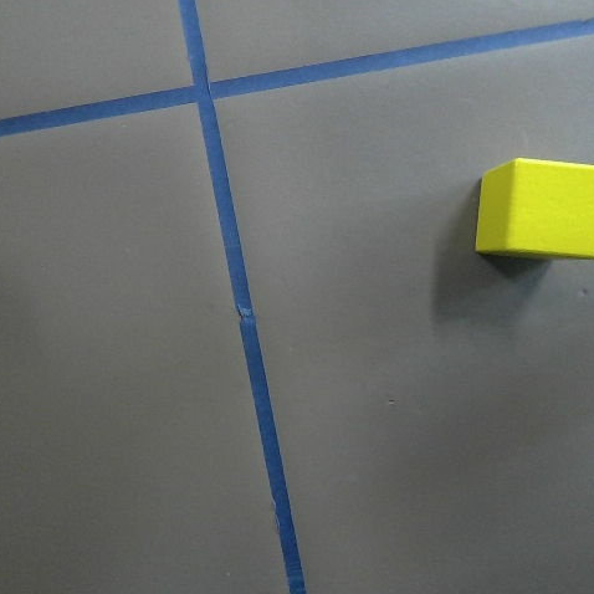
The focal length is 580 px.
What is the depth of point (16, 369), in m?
0.34
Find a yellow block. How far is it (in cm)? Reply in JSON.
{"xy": [539, 205], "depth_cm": 30.3}
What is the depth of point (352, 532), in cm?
35.3
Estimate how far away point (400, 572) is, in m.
0.35
